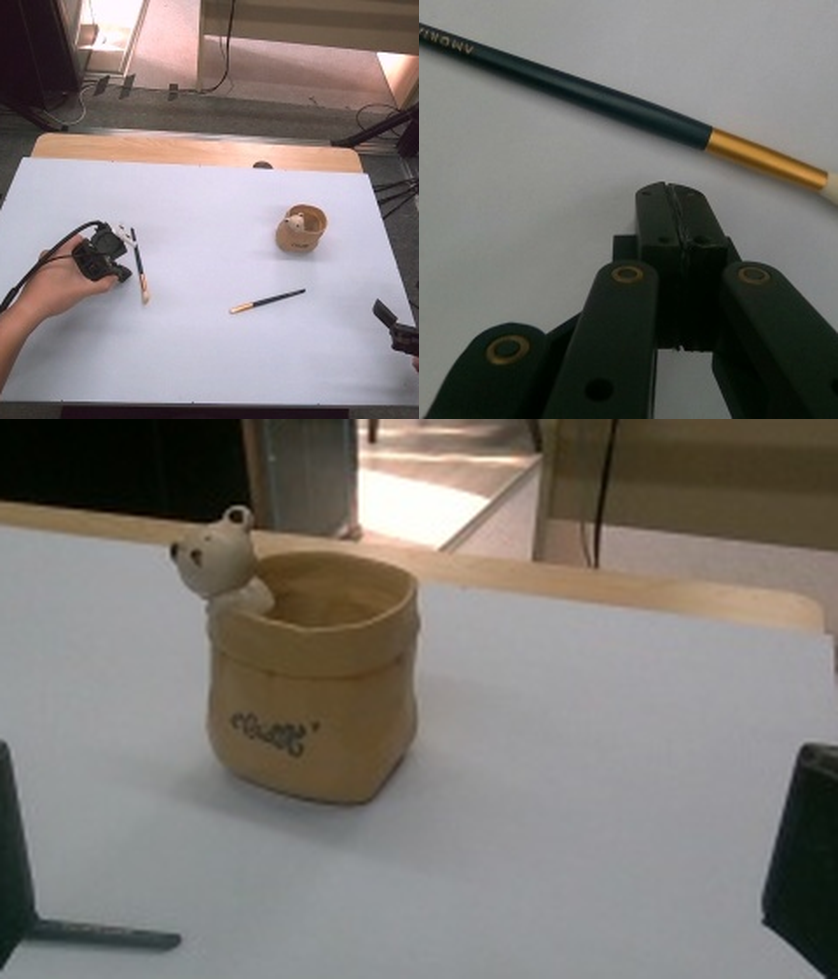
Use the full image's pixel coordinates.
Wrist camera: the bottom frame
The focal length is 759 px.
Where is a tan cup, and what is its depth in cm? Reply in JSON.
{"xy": [317, 691], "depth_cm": 26.7}
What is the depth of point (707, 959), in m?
0.23
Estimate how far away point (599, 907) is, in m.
0.25
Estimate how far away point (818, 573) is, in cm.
212.8
